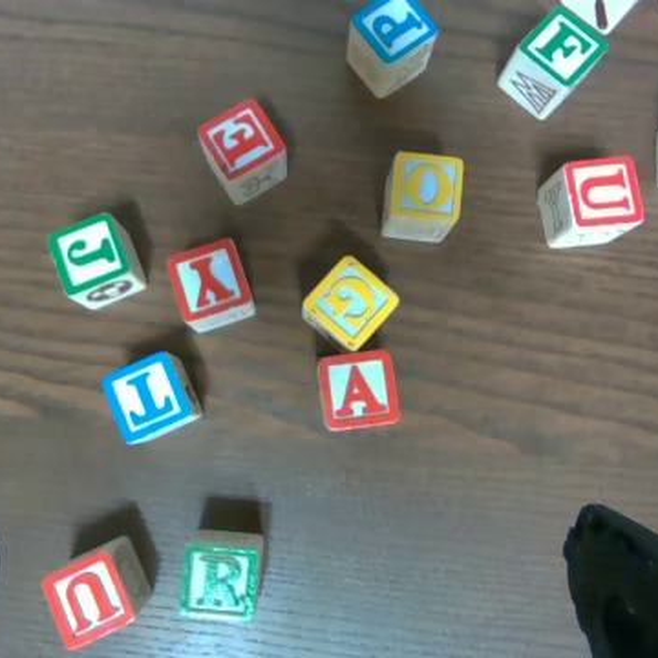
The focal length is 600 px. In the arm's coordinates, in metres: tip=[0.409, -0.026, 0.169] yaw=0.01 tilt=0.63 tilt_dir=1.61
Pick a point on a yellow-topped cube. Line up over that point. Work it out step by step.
Yellow-topped cube: pixel (351, 302)
Going straight down, the gripper lands at: (280, 473)
Error right in the image ≈ 0.029 m
Error up in the image ≈ 0.072 m
Image right, in the arm's axes = (cos(yaw), sin(yaw)) = (cos(0.01), sin(0.01)) = (1.000, 0.010)
Image up, in the arm's axes = (-sin(yaw), cos(yaw)) = (-0.010, 1.000)
Move = error right × image right + error up × image up = 0.029 × (1.000, 0.010) + 0.072 × (-0.010, 1.000) = (0.028, 0.072) m
New position = tip + move = (0.409, -0.026) + (0.028, 0.072) = (0.437, 0.046) m
Length of the move = √(0.028² + 0.072²) = 0.077 m
Lined up before the move (within 0.02 m)? 0.077 ≥ 0.02, so no
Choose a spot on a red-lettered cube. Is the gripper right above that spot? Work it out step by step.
Red-lettered cube: pixel (212, 295)
Going straight down, the gripper lands at: (280, 473)
Error right in the image ≈ -0.029 m
Error up in the image ≈ 0.074 m
Image right, in the arm's axes = (cos(yaw), sin(yaw)) = (cos(0.01), sin(0.01)) = (1.000, 0.010)
Image up, in the arm's axes = (-sin(yaw), cos(yaw)) = (-0.010, 1.000)
Move = error right × image right + error up × image up = -0.029 × (1.000, 0.010) + 0.074 × (-0.010, 1.000) = (-0.030, 0.074) m
New position = tip + move = (0.409, -0.026) + (-0.030, 0.074) = (0.379, 0.048) m
Length of the move = √((-0.030)² + 0.074²) = 0.080 m
Lined up (within 0.02 m)? 0.080 ≥ 0.02, so no
